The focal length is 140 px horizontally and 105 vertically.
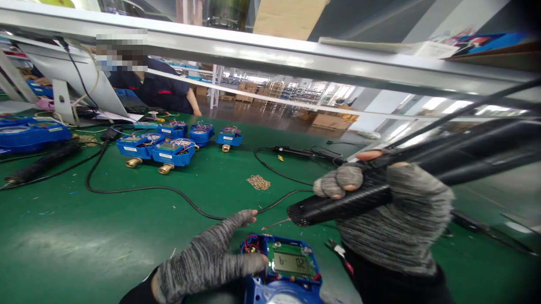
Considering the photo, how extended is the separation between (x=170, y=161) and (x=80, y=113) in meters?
1.045

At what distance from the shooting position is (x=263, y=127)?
6.603 feet

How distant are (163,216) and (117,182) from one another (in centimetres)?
21.7

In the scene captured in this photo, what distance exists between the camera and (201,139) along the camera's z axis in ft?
1.780

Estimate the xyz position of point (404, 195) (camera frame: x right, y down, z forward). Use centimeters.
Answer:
(9.3, 4.2, 12.8)

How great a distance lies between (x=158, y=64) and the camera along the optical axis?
2.572 feet

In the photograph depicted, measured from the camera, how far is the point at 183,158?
1.237 ft

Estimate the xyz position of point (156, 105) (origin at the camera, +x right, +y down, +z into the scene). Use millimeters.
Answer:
(-981, -542, 961)

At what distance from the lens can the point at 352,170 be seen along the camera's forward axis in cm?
16.3

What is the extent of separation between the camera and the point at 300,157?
743 millimetres

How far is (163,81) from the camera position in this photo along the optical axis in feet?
2.743

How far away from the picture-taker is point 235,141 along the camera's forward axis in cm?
61.6

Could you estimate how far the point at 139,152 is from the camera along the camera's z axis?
349 mm

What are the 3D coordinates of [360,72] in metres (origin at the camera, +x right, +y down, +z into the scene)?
(0.176, -0.216, 0.330)
